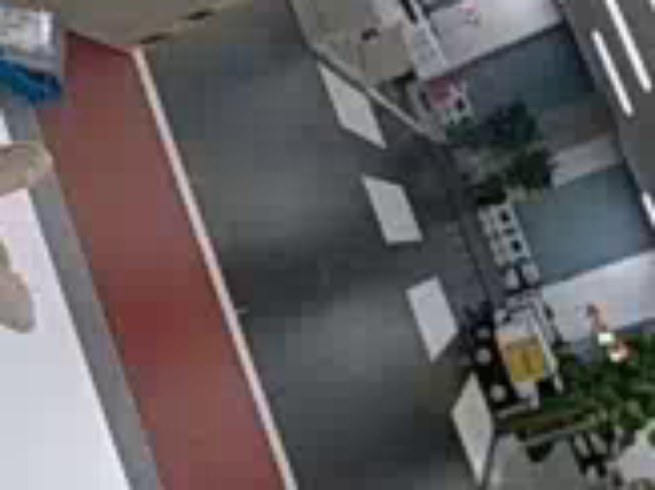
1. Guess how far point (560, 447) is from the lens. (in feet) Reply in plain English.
The photo places point (560, 447) at a depth of 30.9ft.
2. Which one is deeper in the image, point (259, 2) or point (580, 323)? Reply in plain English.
Of point (580, 323) and point (259, 2), the one sitting further away is point (580, 323).
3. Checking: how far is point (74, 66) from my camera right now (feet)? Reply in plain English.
The photo places point (74, 66) at a depth of 8.8ft.
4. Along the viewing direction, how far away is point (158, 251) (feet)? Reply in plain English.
Point (158, 251) has a depth from the camera of 9.3ft.
